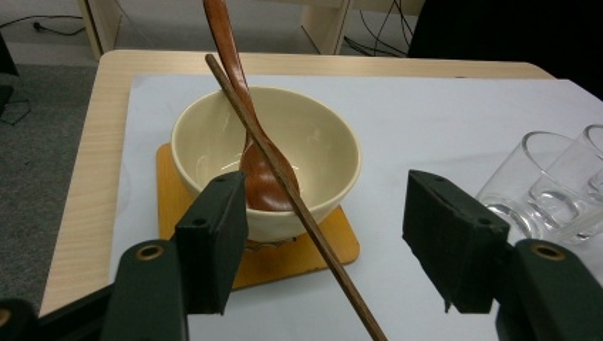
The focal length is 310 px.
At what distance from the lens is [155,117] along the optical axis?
0.296m

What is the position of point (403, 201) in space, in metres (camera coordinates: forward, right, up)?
(0.279, 0.093, -0.027)

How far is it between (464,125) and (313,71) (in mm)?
217

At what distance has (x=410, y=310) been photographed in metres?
0.210

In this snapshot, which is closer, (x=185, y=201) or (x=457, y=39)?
(x=185, y=201)

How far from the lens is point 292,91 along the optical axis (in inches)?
9.46

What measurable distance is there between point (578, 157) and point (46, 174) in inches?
50.18

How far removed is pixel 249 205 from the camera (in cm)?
21.2

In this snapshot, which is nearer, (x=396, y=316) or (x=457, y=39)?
(x=396, y=316)

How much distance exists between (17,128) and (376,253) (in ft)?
4.516

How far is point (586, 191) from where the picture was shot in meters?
0.249

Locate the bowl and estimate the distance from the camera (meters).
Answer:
[313, 135], 0.248 meters

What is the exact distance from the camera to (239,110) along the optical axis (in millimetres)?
208

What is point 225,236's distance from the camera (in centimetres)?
7.5

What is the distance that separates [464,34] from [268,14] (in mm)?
1382

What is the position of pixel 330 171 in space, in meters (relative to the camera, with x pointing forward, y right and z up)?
(0.233, 0.023, 0.000)

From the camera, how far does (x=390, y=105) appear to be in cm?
38.8

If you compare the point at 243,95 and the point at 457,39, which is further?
the point at 457,39
